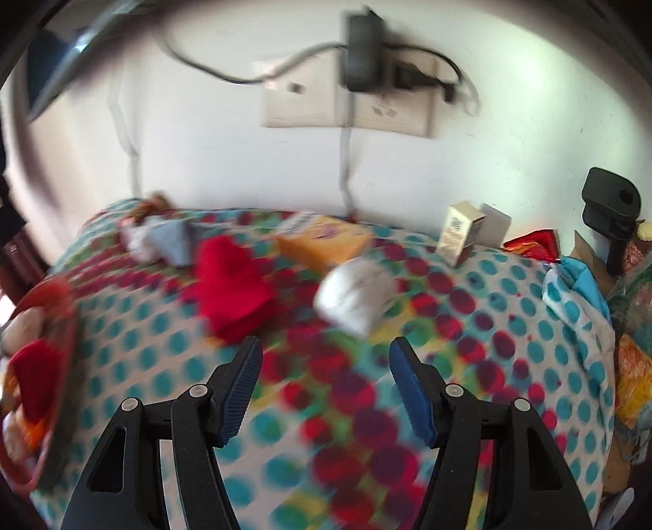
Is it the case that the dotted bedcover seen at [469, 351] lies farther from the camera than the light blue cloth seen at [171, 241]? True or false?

false

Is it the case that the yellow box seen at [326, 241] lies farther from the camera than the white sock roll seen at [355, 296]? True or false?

true

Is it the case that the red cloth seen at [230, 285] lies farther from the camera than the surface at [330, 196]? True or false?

false

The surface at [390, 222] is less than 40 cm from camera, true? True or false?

true

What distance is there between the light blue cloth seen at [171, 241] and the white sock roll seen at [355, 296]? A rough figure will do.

20 cm

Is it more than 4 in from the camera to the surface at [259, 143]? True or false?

true

